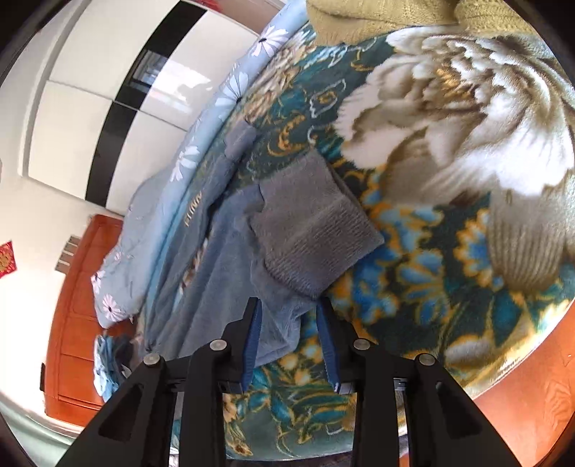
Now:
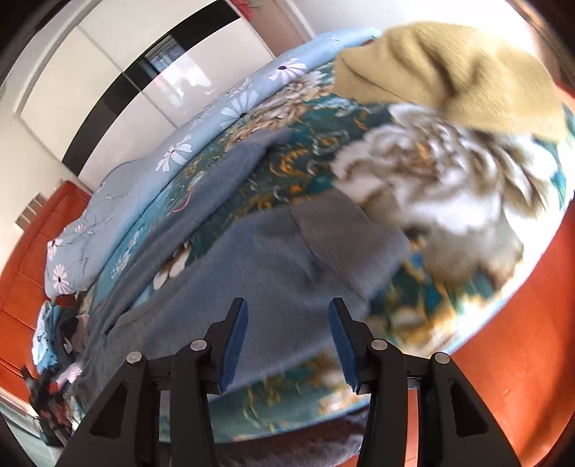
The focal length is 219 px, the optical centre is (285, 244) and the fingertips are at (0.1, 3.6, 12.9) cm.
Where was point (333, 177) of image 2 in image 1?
[338, 141]
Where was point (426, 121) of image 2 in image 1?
[437, 40]
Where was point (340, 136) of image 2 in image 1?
[337, 87]
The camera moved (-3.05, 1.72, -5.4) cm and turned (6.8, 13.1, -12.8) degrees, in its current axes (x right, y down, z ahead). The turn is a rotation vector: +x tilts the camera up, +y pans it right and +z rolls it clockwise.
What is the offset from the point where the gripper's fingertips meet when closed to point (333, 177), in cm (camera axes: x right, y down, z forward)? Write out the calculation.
In image 1: (338, 141)
Lens distortion: too large to triangulate
Depth ≈ 21.8 cm
Right of the camera ≈ 5.0 cm
Down from the camera ≈ -7.0 cm
Offset = (right, down, depth) − fingertips = (5.0, -7.0, 21.8) − (0.1, 3.6, 12.9) = (4.9, -10.6, 8.9) cm
Would the fingertips close on that exact spot? no
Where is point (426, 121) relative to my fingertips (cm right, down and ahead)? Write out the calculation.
In image 1: (437, 40)
Lens distortion: too large to triangulate
Depth ≈ 18.7 cm
Right of the camera ≈ 16.6 cm
Down from the camera ≈ -14.5 cm
Offset = (right, down, depth) − fingertips = (16.6, -14.5, 18.7) − (0.1, 3.6, 12.9) = (16.5, -18.1, 5.8) cm
Would the fingertips close on that exact spot? no
